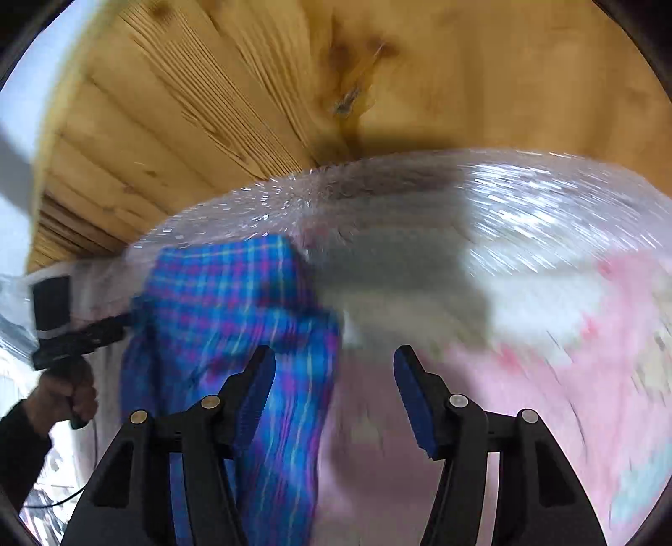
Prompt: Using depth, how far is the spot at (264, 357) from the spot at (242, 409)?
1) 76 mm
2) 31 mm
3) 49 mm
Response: 2

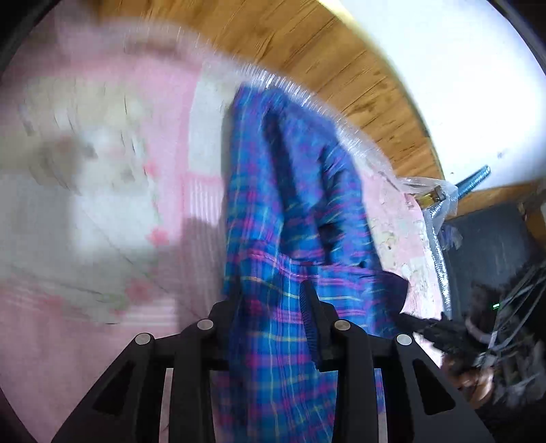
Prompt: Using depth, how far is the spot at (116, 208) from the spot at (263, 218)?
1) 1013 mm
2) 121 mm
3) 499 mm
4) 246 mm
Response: 2

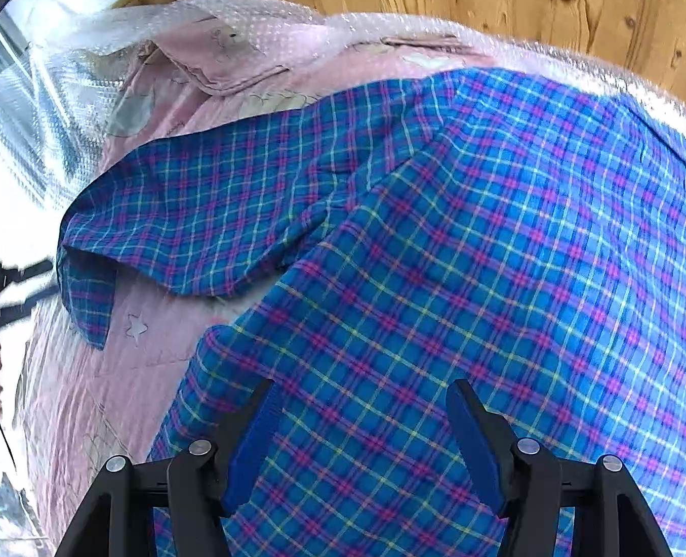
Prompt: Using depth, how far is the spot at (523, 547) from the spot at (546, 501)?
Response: 13 mm

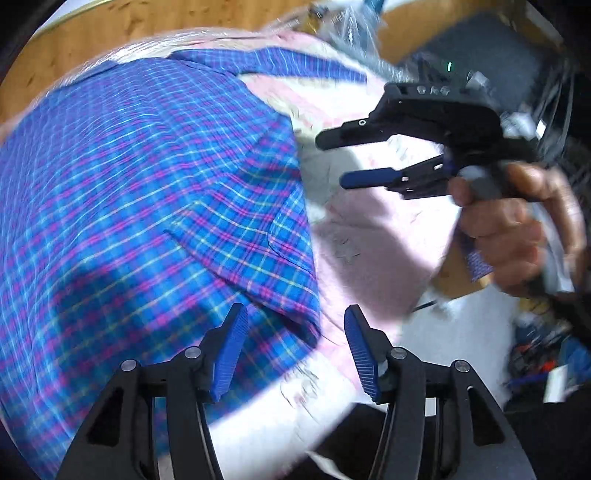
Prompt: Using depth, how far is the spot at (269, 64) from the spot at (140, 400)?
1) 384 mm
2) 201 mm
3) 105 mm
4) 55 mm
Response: 1

